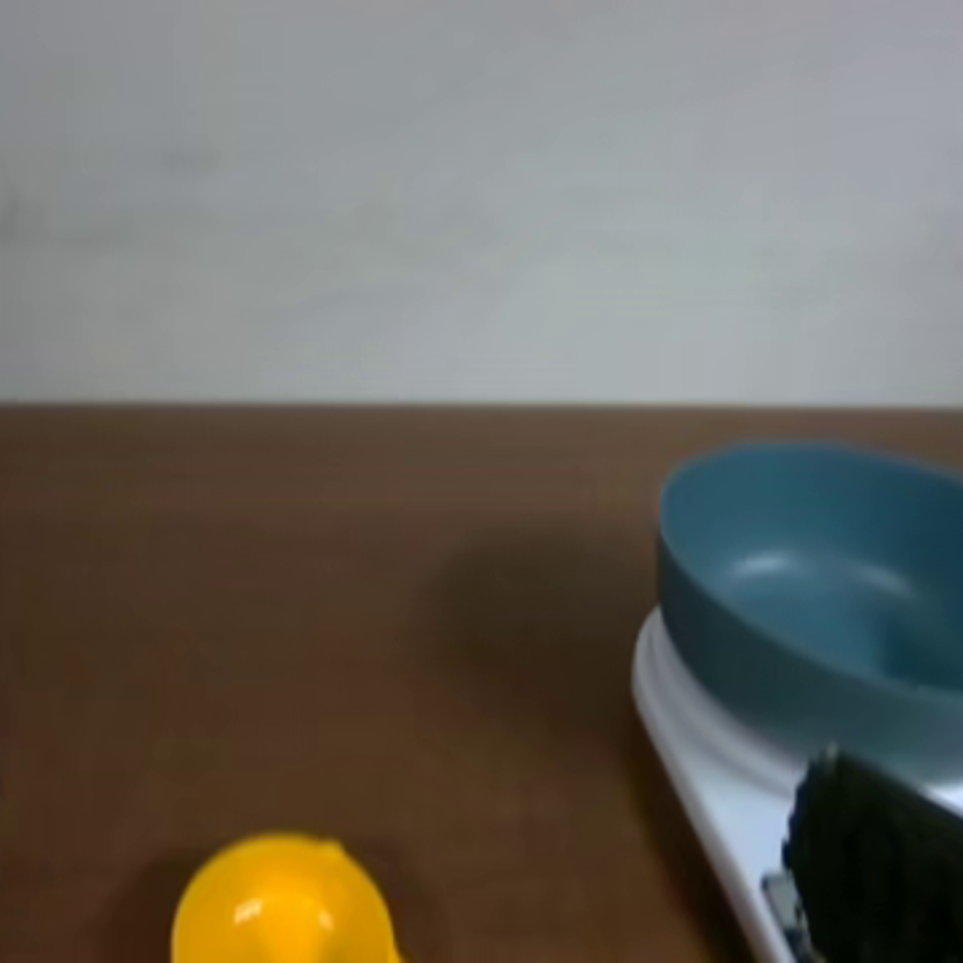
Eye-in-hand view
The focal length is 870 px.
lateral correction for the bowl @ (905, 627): right
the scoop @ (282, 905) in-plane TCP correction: 3.9 centimeters to the left, then 16.9 centimeters down
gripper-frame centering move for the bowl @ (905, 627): 22.4 centimeters to the right, then 15.7 centimeters down
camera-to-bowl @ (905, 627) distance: 38.7 centimeters
